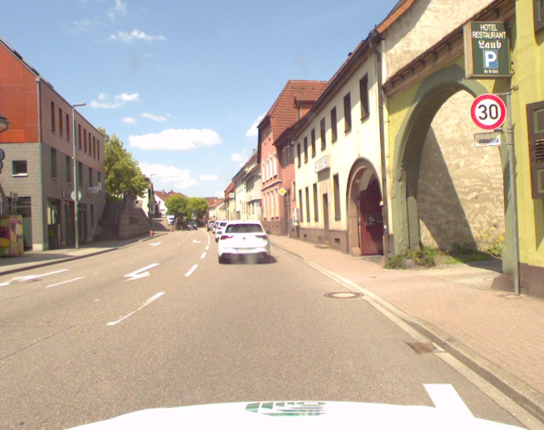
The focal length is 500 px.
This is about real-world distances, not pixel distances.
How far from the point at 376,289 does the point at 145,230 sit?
5312 cm

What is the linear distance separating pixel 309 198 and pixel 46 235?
14912 millimetres

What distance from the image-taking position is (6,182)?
27444mm

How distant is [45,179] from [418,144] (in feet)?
74.6

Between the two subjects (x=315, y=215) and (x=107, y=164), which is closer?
(x=315, y=215)

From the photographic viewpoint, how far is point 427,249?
13.4 m

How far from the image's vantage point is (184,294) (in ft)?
31.9

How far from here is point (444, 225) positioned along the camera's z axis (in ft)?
44.6

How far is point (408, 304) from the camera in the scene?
8.05 metres

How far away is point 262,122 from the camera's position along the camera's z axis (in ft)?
136

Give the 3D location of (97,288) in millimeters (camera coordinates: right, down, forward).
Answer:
(-3874, 1597, 11077)

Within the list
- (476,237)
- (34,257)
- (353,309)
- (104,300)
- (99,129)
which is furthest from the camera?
(99,129)

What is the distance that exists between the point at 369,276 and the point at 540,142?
528 cm

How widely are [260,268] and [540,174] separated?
29.1 ft

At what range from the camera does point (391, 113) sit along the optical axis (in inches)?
523

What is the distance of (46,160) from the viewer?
28.4 meters

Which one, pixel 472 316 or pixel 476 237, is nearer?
pixel 472 316

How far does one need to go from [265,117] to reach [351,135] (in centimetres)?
2357

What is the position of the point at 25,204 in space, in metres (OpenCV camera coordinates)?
(-16.19, -0.69, 32.90)

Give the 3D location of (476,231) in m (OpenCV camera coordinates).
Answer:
(5.53, 0.45, 13.30)

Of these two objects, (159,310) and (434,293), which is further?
(434,293)

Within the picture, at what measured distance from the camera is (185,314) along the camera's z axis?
772cm

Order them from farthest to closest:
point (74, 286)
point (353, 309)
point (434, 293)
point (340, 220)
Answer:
point (340, 220), point (74, 286), point (434, 293), point (353, 309)
